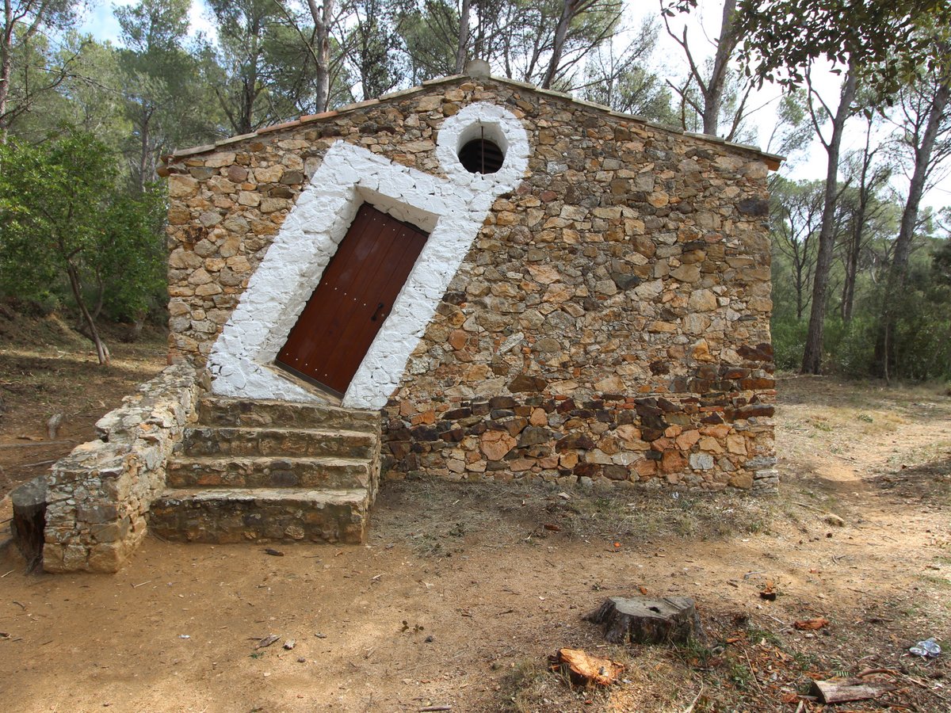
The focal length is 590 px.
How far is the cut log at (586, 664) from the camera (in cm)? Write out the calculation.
Endpoints: (550, 656), (616, 680)
True size ≈ 31.5 cm
Size in the image = √((616 − 550)² + (680 − 656)²) = 70 px
Depth = focal length × true size / size in the image = 590 × 31.5 / 70 = 265.5 cm
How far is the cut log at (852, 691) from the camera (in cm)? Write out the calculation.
Endpoints: (811, 691), (894, 688)
True size ≈ 36.0 cm
Size in the image = √((894 − 811)² + (691 − 688)²) = 83 px
Depth = focal length × true size / size in the image = 590 × 36.0 / 83 = 255.9 cm
